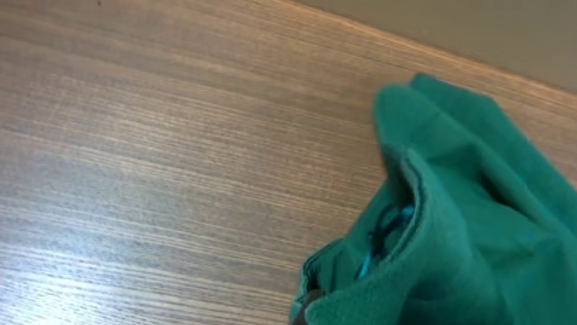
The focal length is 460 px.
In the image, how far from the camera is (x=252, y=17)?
15.76 inches

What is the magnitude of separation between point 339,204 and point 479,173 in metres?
0.113

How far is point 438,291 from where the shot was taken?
294 millimetres

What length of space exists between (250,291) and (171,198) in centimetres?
8.2

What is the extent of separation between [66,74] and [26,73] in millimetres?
26

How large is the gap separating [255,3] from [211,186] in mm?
176

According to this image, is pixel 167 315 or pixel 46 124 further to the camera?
pixel 46 124

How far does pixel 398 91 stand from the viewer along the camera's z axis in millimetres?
376

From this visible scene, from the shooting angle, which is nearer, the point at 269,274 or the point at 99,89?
the point at 269,274

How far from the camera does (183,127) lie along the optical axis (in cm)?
34.8

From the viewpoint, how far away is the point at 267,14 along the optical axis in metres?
0.404

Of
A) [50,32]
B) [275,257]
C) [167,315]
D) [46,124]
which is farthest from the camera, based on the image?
[50,32]

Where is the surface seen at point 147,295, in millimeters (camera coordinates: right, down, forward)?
(-84, 81, 295)

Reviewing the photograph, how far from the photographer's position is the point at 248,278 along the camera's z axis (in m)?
0.305

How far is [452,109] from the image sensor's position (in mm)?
369

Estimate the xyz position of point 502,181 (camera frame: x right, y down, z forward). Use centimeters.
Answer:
(16.3, 1.5, 33.7)

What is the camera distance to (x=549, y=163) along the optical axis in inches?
13.79

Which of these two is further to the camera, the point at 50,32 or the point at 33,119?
the point at 50,32

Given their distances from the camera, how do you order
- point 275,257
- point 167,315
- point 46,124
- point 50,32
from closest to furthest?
point 167,315, point 275,257, point 46,124, point 50,32

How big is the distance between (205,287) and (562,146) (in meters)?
0.315

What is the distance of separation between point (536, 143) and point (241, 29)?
0.889 ft

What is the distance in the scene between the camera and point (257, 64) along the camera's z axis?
38.0 cm

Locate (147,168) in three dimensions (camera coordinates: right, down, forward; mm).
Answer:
(-95, 4, 331)
